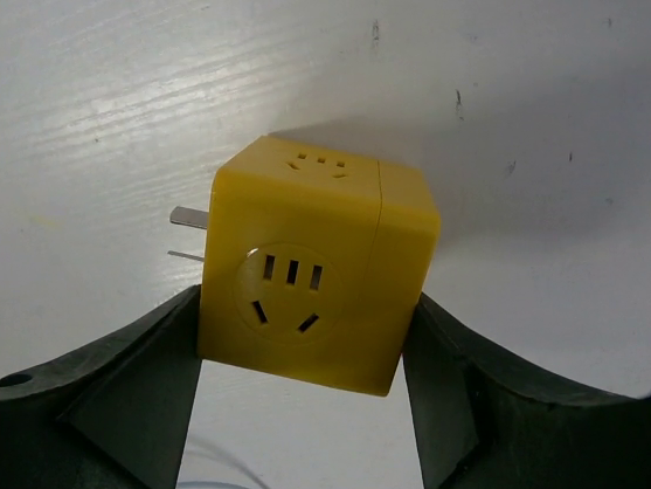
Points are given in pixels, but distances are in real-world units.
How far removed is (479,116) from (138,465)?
14.2 centimetres

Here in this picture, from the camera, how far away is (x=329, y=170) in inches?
5.39

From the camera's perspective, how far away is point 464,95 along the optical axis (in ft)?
0.506

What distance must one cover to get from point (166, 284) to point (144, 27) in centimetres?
10.0

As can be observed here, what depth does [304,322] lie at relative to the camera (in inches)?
4.99

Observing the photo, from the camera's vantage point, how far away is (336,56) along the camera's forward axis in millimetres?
153

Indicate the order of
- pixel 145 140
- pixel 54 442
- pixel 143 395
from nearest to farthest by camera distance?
1. pixel 54 442
2. pixel 143 395
3. pixel 145 140

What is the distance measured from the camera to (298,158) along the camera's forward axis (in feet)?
0.472

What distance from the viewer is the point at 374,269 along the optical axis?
0.120m

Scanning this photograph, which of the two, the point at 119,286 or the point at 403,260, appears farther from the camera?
the point at 119,286

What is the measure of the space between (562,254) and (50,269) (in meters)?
0.210

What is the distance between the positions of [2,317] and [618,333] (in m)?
0.268

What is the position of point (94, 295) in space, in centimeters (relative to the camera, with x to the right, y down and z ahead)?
(-10.2, 2.2, 20.0)

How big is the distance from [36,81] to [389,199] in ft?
0.460

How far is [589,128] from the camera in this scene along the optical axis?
154 mm

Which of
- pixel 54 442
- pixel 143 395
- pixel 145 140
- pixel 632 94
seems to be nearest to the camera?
pixel 54 442

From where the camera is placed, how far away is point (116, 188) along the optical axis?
180 millimetres

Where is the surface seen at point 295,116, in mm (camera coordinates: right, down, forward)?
(-11, -45, 162)

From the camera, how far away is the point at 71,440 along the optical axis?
0.072m

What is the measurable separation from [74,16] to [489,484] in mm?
184

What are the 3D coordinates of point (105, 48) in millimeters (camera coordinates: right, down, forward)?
(-78, -69, 159)

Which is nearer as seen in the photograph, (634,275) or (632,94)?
(632,94)

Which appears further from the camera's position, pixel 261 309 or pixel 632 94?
pixel 632 94
